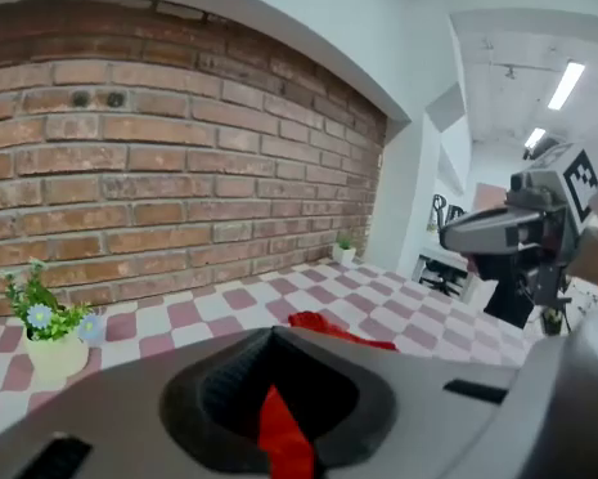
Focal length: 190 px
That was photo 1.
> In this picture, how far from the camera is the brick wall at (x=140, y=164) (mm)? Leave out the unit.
292
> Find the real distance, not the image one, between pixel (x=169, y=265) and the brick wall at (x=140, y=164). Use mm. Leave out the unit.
238
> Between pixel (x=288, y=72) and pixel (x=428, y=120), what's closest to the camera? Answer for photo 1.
pixel (x=288, y=72)
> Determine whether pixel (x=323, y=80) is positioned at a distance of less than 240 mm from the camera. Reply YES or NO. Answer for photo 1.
NO
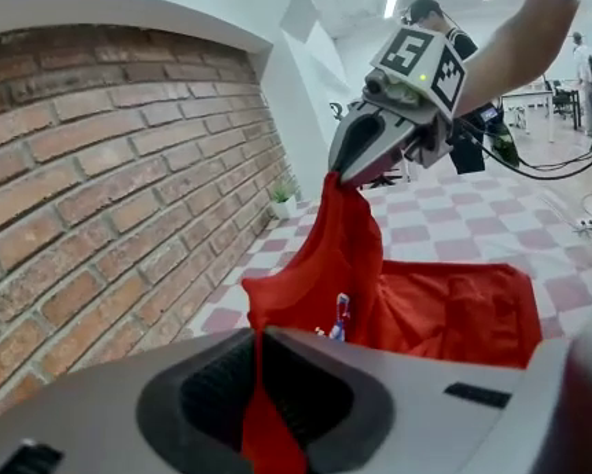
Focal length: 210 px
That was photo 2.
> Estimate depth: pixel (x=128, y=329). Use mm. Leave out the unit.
282
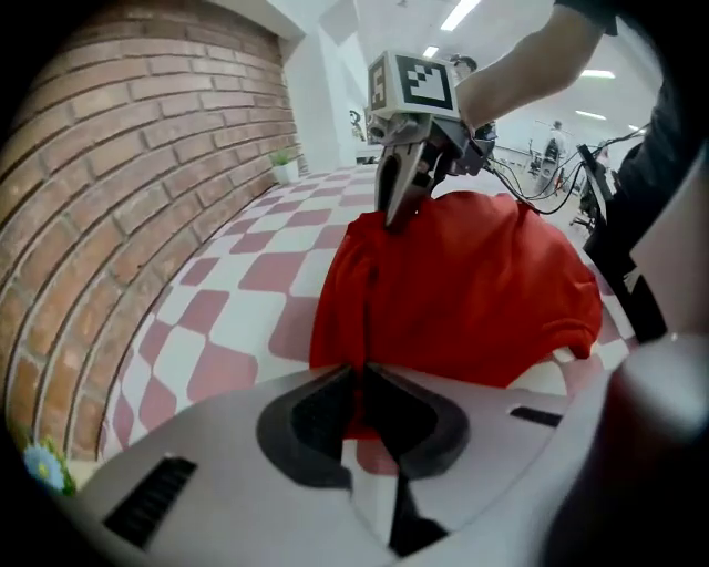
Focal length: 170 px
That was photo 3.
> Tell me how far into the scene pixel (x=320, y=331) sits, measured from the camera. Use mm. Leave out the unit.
134
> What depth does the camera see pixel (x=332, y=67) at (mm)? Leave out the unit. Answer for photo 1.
472
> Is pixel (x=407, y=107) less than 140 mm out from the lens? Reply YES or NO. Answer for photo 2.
NO
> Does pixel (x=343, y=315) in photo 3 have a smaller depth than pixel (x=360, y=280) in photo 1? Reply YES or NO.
YES
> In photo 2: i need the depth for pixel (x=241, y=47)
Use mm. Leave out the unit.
598
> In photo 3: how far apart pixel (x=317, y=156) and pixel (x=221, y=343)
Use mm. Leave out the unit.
936
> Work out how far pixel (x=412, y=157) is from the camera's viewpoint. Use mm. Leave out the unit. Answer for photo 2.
250
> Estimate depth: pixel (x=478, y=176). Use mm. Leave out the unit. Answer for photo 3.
407
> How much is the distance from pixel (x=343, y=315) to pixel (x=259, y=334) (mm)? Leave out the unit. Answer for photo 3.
88
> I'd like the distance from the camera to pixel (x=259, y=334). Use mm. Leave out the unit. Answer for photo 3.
146
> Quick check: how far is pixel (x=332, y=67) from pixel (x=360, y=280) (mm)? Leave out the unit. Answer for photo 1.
686
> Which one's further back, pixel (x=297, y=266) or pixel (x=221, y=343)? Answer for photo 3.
pixel (x=297, y=266)
